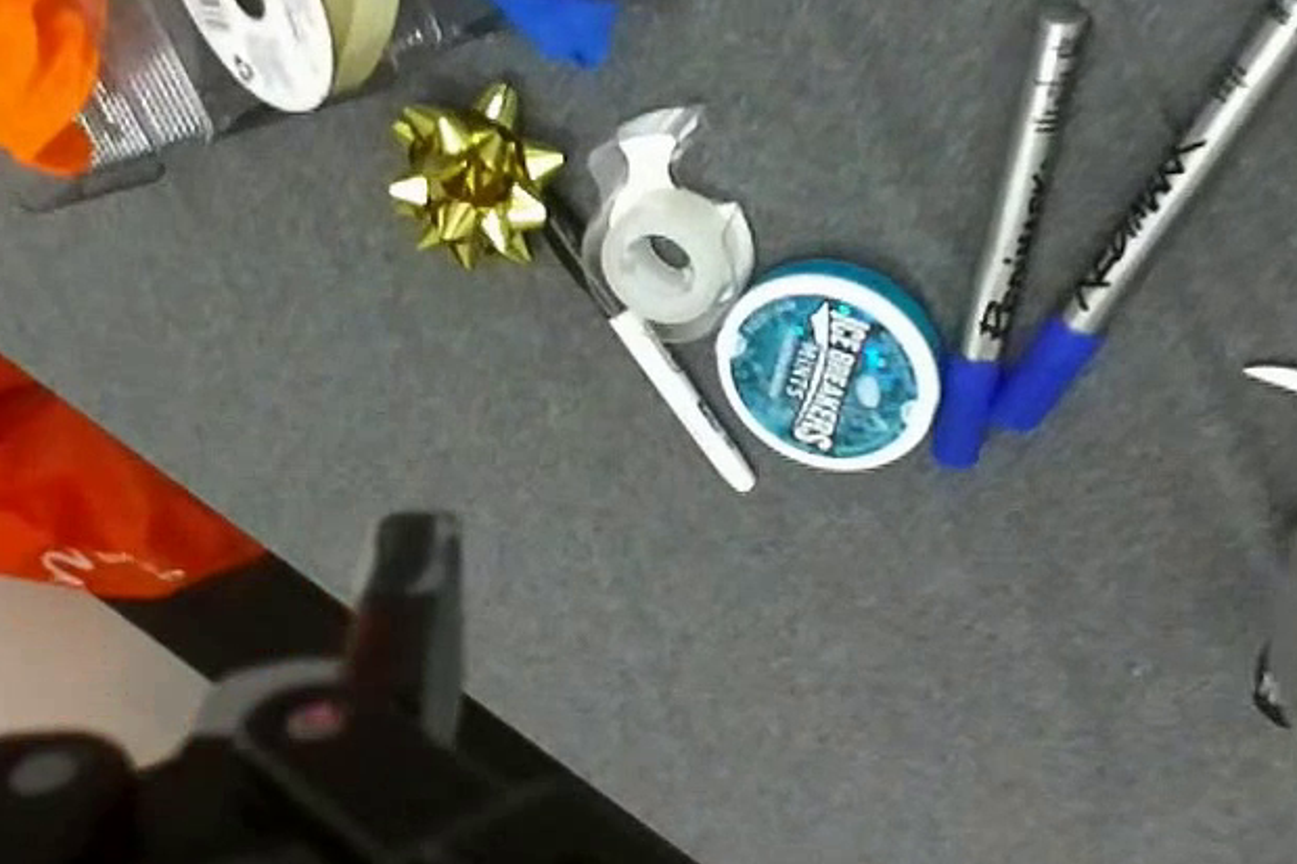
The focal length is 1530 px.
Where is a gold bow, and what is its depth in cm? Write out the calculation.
Pixel: (465, 191)
Edge pixels: (476, 97), (476, 260)
Apparent size = 260 − 97 = 163 px
Real size ≈ 6.2 cm
Depth = focal length × real size / apparent size = 1530 × 6.2 / 163 = 58.2 cm
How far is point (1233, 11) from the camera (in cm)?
42.6
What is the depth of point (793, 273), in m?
0.519
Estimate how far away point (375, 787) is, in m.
0.107
